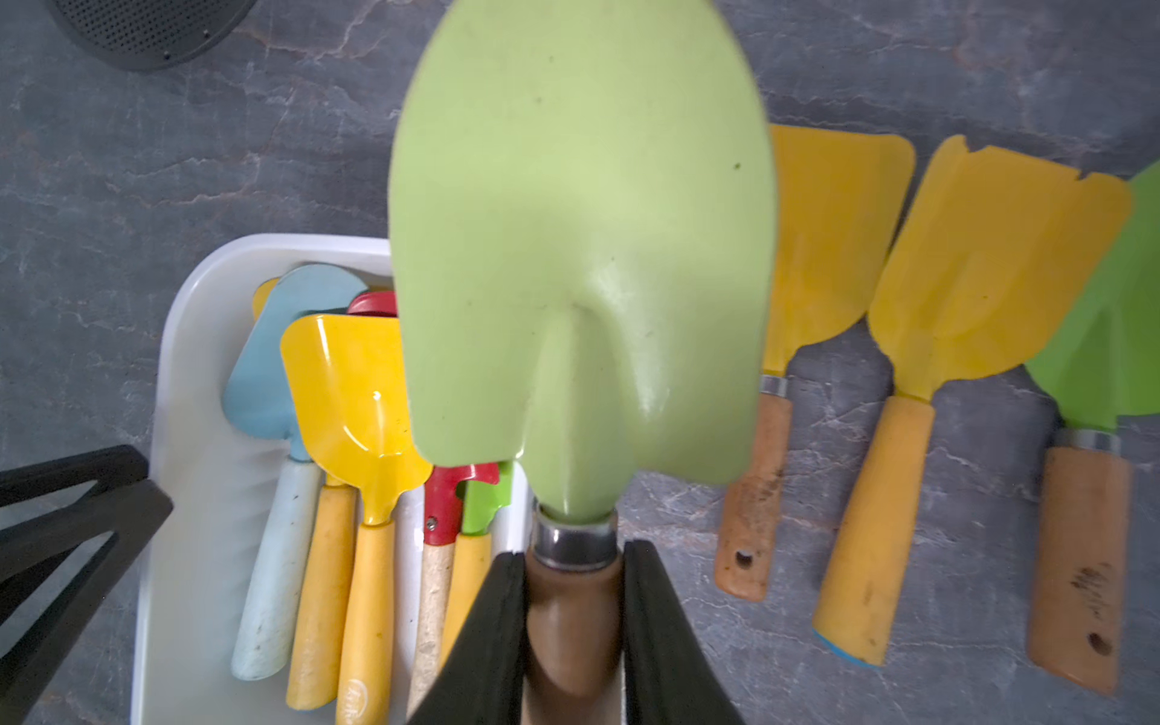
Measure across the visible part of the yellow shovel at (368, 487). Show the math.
Physical size: about 16.5 cm
Edges: (343, 315), (393, 653)
Size in pixels = sqrt((393 - 343)^2 + (653 - 315)^2) = 342 px
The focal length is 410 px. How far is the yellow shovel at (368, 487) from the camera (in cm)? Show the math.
Distance from the camera = focal length * physical size / size in pixels = 410 * 16.5 / 342 = 19.8 cm
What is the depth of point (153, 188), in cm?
25.1
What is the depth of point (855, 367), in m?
0.191
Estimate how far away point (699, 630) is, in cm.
20.0
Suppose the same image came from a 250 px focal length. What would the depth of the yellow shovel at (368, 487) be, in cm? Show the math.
Distance from the camera = focal length * physical size / size in pixels = 250 * 16.5 / 342 = 12.1 cm
